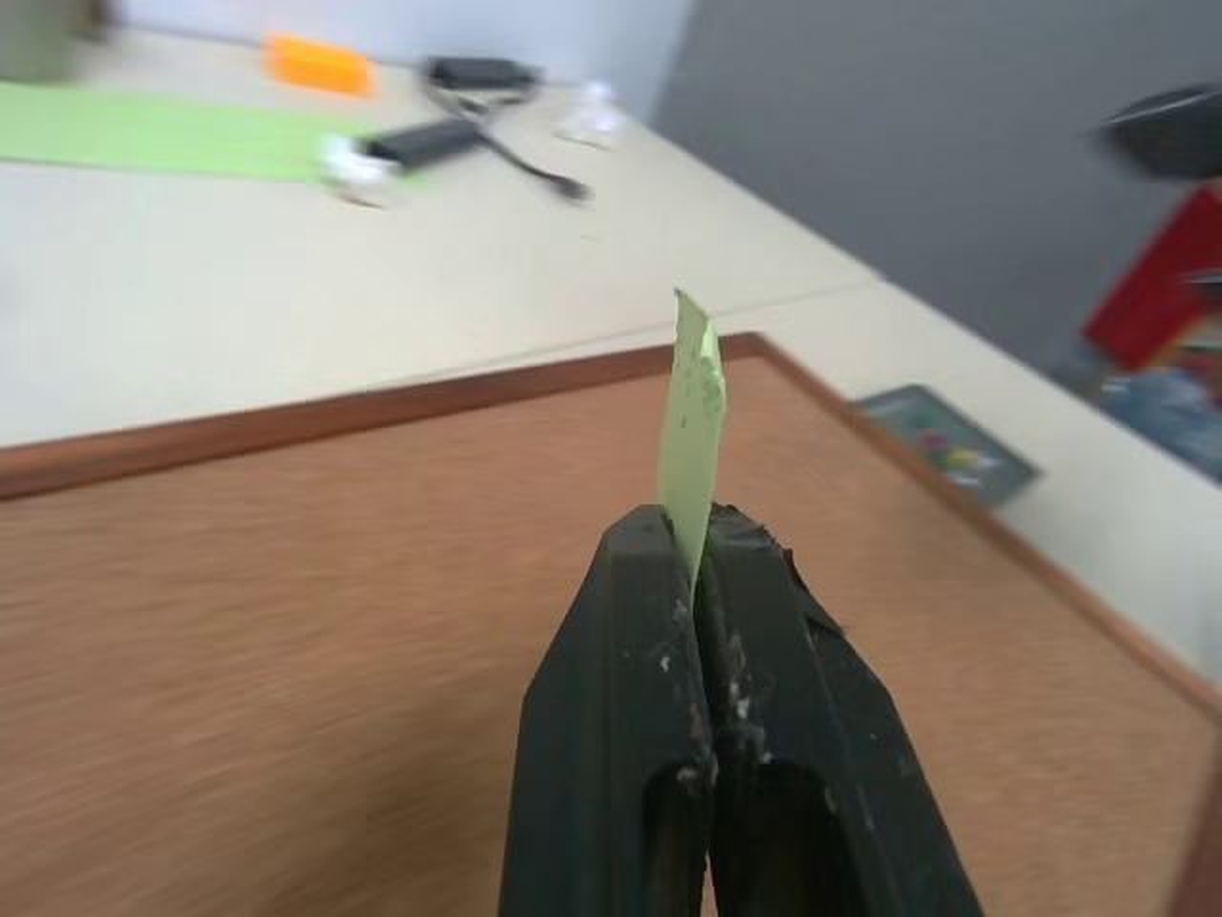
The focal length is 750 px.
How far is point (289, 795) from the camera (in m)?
0.159
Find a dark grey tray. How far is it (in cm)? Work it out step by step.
Location: (944, 444)
Endpoints: (880, 391), (1019, 493)
Size in pixels = √((1019 − 880)² + (493 − 391)²) = 172 px
True size ≈ 9.9 cm
Distance from the camera = focal length × true size / size in pixels = 750 × 9.9 / 172 = 43.2 cm
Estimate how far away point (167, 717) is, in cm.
16.3
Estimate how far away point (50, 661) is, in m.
0.164
